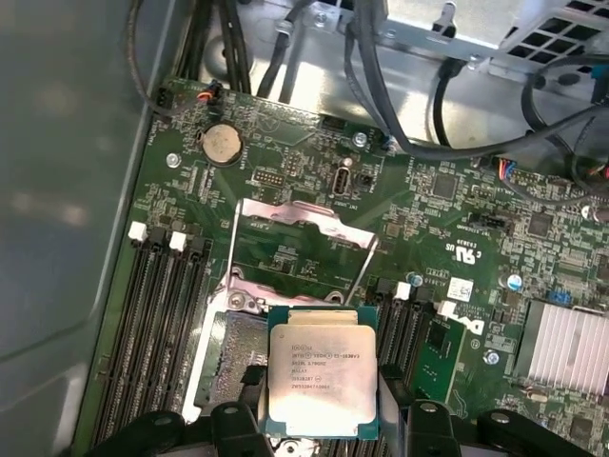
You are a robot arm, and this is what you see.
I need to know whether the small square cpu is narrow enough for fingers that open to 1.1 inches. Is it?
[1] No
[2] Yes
[1] No
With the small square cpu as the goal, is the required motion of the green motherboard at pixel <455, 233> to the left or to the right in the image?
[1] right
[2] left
[2] left
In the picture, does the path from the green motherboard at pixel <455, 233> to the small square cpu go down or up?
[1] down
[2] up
[1] down
